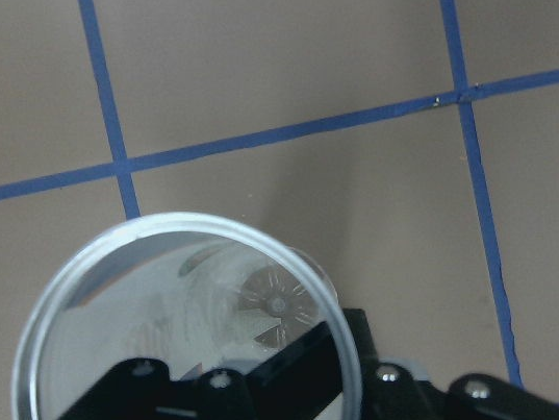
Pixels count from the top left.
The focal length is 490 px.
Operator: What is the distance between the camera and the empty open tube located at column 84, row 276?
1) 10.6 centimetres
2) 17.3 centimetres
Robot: 2
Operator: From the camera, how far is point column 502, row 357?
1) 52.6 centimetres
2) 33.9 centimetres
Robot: 2
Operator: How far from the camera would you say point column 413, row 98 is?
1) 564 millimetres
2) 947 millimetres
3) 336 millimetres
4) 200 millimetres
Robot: 3
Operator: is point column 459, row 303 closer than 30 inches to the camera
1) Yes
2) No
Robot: 1
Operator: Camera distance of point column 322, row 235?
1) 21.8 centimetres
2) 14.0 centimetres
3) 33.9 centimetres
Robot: 3
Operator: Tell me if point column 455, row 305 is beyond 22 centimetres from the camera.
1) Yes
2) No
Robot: 1
